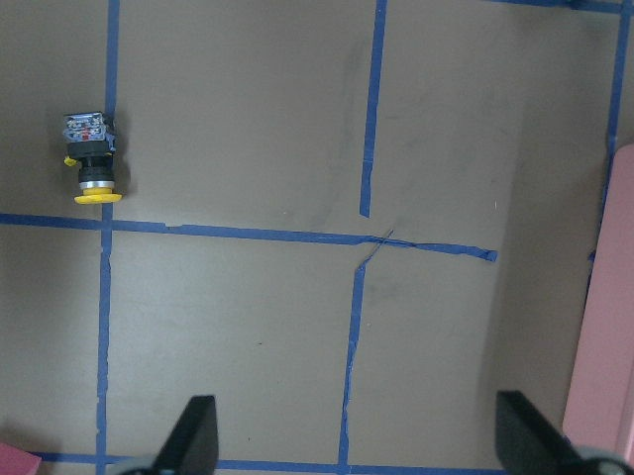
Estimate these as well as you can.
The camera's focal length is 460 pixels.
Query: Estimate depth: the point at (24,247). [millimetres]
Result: 435 millimetres.
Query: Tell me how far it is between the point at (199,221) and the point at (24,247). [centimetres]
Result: 16.8 centimetres.
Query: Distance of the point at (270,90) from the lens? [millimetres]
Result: 430 millimetres.
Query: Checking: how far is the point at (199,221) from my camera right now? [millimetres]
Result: 441 millimetres.
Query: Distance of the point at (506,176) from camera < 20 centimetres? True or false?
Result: False.
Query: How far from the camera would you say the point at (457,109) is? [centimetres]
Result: 44.1 centimetres.
